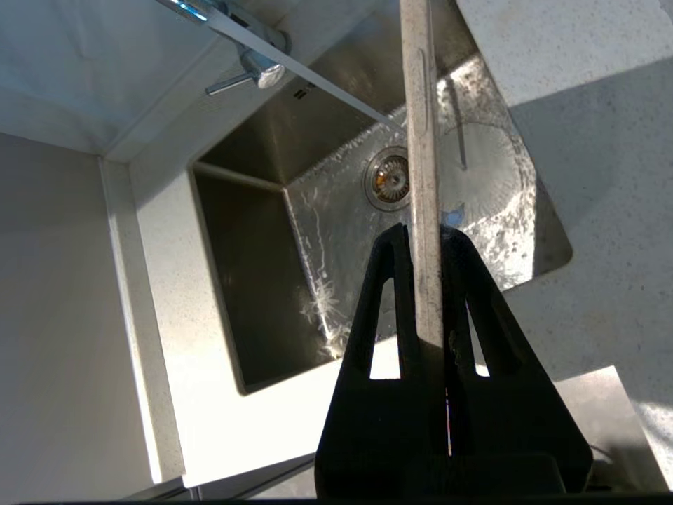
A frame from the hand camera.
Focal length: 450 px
Question: Depth check: which is nearer the camera, the spot at pixel (553, 153) or the spot at pixel (207, 286)?
Answer: the spot at pixel (553, 153)

Question: How much is the distance from the spot at pixel (207, 286) to the spot at pixel (246, 305) (cm)? No need to be exact. Spell it out.
Answer: seven centimetres

Question: Does the spot at pixel (29, 304) appear deeper in the image than the spot at pixel (648, 38)?
Answer: yep

Question: Please tell me whether the spot at pixel (246, 305) or the spot at pixel (94, 24) is farther from the camera.
Answer: the spot at pixel (246, 305)

Question: Are the camera and the spot at pixel (193, 470) separated by more than 30 centimetres?
Answer: yep

Question: Any idea how far the spot at pixel (648, 38) is from the spot at pixel (94, 24) (cm)? No need to be exact. Spell it out.
Answer: sixty-five centimetres

